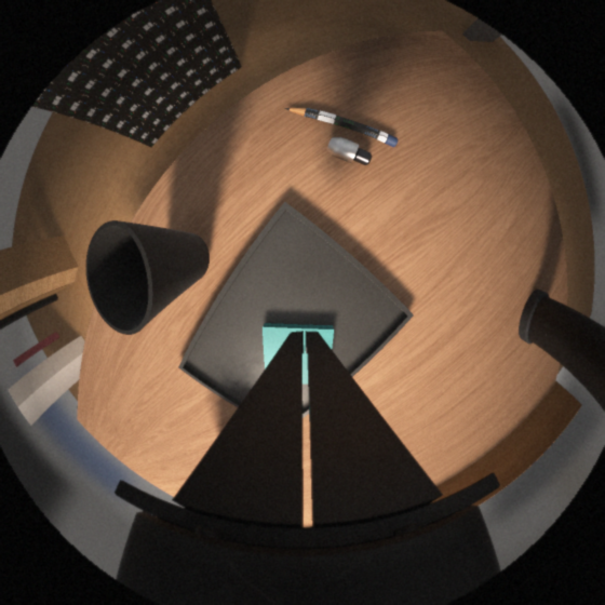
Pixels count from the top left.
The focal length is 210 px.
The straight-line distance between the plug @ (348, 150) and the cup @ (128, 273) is 20 cm.
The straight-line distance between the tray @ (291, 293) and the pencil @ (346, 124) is 16 cm.
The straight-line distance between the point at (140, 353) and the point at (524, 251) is 55 cm.
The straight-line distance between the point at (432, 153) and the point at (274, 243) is 18 cm.
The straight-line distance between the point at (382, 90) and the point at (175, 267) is 25 cm.
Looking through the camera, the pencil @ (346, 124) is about 13 cm away.
